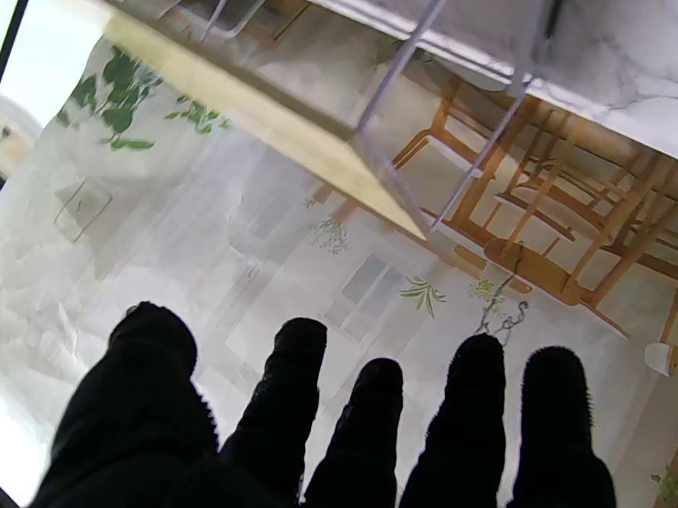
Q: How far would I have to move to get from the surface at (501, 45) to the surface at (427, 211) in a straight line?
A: 0.418 m
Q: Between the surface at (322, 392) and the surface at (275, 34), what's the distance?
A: 0.701 m
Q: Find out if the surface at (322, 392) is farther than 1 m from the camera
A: no
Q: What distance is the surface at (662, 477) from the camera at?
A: 0.600 m
